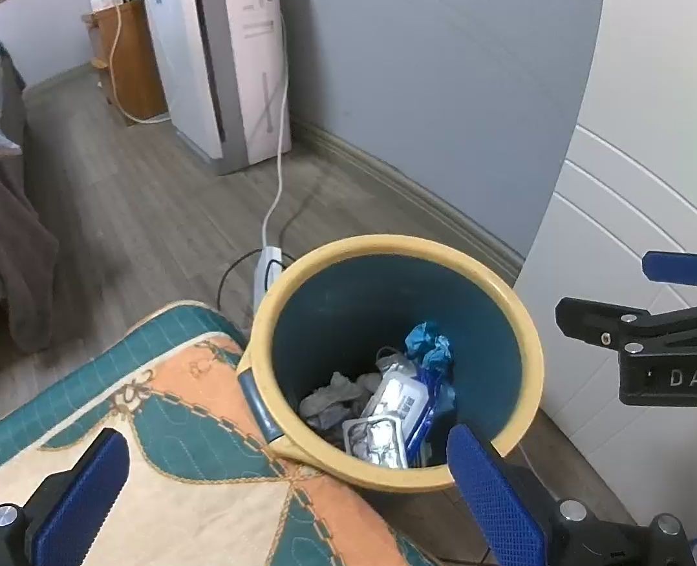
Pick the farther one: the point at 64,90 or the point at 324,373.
The point at 64,90.

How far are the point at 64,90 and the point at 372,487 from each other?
About 280.0 centimeters.

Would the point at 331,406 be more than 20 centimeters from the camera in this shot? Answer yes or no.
Yes.

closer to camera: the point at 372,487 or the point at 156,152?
The point at 372,487.

